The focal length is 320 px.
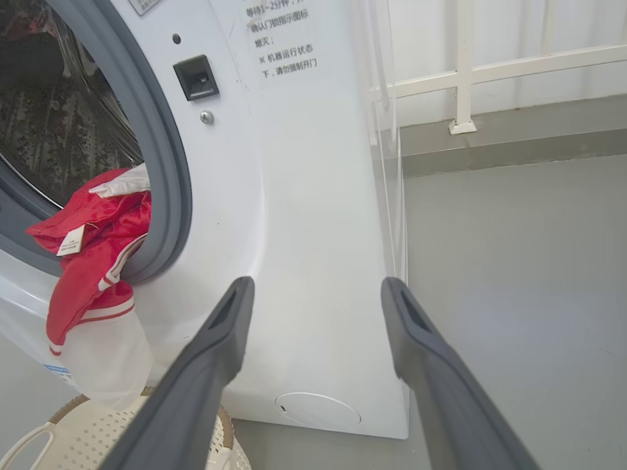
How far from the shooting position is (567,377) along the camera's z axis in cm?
40.9

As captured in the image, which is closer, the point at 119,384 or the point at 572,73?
the point at 119,384

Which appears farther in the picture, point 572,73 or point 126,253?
point 572,73

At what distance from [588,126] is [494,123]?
0.206 m

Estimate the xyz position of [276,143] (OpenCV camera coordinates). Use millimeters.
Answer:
(-20, -50, 174)

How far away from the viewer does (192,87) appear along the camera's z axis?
0.602ft

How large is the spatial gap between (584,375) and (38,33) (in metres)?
0.903

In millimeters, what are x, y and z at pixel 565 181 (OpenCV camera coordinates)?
(567, -121, 711)

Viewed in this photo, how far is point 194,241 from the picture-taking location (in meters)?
0.266

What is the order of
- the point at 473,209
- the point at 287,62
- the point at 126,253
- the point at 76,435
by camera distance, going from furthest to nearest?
1. the point at 473,209
2. the point at 76,435
3. the point at 126,253
4. the point at 287,62

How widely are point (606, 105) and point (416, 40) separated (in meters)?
0.522

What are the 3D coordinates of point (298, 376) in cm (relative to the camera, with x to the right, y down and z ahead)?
(-1.5, 14.7, 32.9)

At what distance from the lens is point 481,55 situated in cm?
76.3

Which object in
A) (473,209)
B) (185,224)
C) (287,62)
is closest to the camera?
(287,62)

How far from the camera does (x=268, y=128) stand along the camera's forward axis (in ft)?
0.556

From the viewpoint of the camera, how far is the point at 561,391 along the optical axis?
398mm

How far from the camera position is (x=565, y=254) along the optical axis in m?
0.562

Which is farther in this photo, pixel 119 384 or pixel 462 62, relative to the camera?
pixel 462 62

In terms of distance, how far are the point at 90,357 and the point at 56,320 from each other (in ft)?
0.165

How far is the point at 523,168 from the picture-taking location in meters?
0.784

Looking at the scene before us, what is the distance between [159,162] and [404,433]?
38.6 centimetres

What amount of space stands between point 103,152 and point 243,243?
0.457 m

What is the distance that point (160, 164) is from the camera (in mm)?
220
